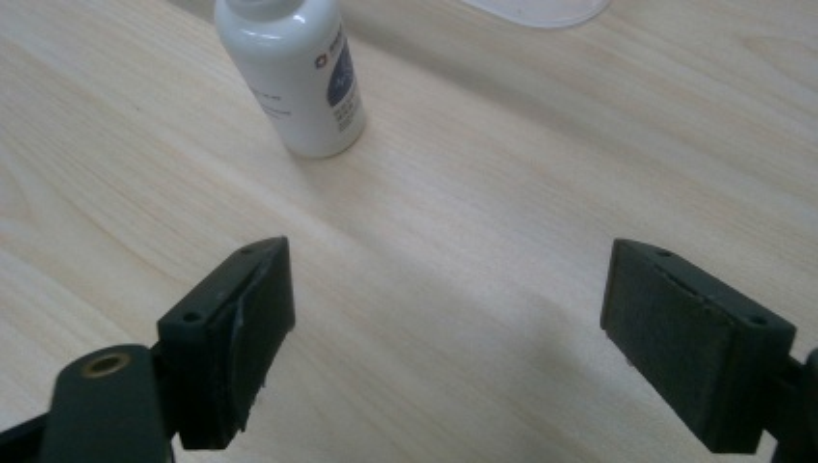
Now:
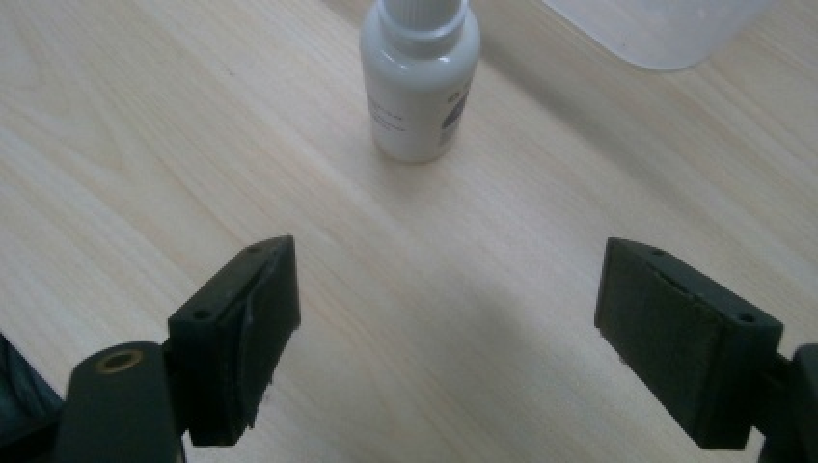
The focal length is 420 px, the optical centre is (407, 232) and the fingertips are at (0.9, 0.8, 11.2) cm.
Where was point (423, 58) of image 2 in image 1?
[273, 20]
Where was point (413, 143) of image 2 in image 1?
[309, 130]
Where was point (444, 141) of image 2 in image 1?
[345, 125]
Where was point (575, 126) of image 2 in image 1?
[485, 93]
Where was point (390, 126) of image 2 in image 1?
[277, 112]
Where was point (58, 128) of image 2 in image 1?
out of view
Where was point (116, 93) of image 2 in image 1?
[24, 146]
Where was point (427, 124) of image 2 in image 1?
[310, 101]
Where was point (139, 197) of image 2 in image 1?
[47, 241]
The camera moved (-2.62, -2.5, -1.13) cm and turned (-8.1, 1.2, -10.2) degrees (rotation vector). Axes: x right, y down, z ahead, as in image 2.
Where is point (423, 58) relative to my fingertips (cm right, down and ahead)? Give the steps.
Same point in image 1: (273, 20)
Lens distortion: small
Corrected for the turn = (273, 20) rotated by (8.1, -1.2, 10.2) degrees = (300, -86)
Parallax in y = -86 - 58 = -144 px
Pixels from centre = -86 - 232 = -318 px
Depth = (focal length * move down - pixels from centre * move ahead) / parallax = (420 * (-2.5) - (-318) * (-1.13)) / (-144) = (-1050 - 359.34) / (-144) = -1409.34 / (-144) = 9.8 cm
Right of the camera = (x - centre x) * depth / focal length = (423 - 407) * 9.8 / 420 = 0.4 cm
Down from the camera = (y - centre y) * depth / focal length = (58 - 232) * 9.8 / 420 = -4.1 cm
Offset = (right, down, depth) - fingertips = (0.4, -4.1, 9.8) - (0.9, 0.8, 11.2) = (-0.5, -4.9, -1.4) cm
Between the fingers? no
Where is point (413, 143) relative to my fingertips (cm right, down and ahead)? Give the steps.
Same point in image 1: (309, 130)
Lens distortion: small
Corrected for the turn = (309, 130) rotated by (8.1, -1.2, 10.2) degrees = (321, 46)
Parallax in y = 46 - 143 = -97 px
Pixels from centre = 46 - 232 = -186 px
Depth = (focal length * move down - pixels from centre * move ahead) / parallax = (420 * (-2.5) - (-186) * (-1.13)) / (-97) = (-1050 - 210.18) / (-97) = -1260.18 / (-97) = 13.0 cm
Right of the camera = (x - centre x) * depth / focal length = (413 - 407) * 13.0 / 420 = 0.2 cm
Down from the camera = (y - centre y) * depth / focal length = (143 - 232) * 13.0 / 420 = -2.8 cm
Offset = (right, down, depth) - fingertips = (0.2, -2.8, 13.0) - (0.9, 0.8, 11.2) = (-0.7, -3.6, 1.8) cm
Between the fingers? no
